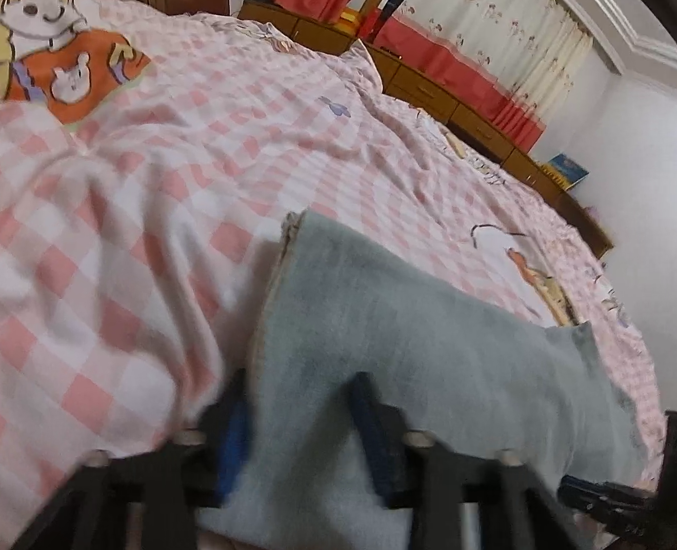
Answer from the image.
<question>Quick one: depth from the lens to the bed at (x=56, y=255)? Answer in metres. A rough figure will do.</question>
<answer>The bed at (x=56, y=255) sits about 0.09 metres away.</answer>
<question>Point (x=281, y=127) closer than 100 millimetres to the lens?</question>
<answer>No.</answer>
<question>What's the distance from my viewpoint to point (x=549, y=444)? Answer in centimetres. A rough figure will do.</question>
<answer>Estimated at 16 centimetres.</answer>
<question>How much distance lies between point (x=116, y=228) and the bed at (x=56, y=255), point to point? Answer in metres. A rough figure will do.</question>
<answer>It's about 0.03 metres.</answer>
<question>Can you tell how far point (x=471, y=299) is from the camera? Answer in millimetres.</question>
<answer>186 millimetres, roughly.</answer>
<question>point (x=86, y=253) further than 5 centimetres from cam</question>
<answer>Yes.</answer>
